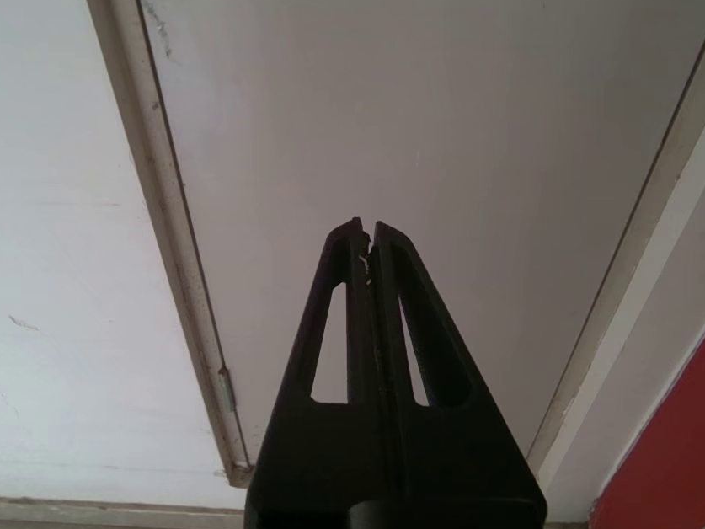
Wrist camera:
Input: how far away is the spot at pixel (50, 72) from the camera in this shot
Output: Depth: 0.49 metres.
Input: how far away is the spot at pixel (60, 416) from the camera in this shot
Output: Depth: 0.89 metres.
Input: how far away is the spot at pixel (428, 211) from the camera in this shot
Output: Depth: 0.63 metres.
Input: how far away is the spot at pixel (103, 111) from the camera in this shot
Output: Depth: 0.52 metres.
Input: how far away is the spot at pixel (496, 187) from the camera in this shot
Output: Depth: 0.60 metres.
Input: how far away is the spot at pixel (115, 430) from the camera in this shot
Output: Depth: 0.91 metres.
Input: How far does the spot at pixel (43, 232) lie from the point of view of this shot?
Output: Estimated at 0.62 metres.
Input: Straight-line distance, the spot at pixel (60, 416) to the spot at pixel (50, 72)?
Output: I get 0.62 metres.
